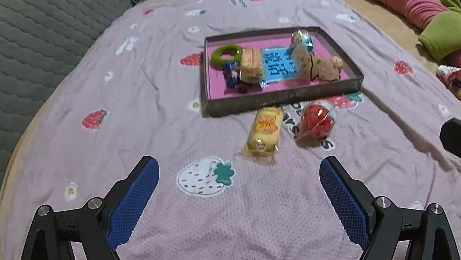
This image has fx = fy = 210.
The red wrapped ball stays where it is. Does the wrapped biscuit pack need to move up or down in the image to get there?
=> down
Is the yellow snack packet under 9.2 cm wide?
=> yes
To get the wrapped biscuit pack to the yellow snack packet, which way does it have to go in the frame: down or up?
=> down
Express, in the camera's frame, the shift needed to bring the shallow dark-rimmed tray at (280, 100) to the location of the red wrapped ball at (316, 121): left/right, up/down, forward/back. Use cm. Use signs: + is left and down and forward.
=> -3, 3, -9
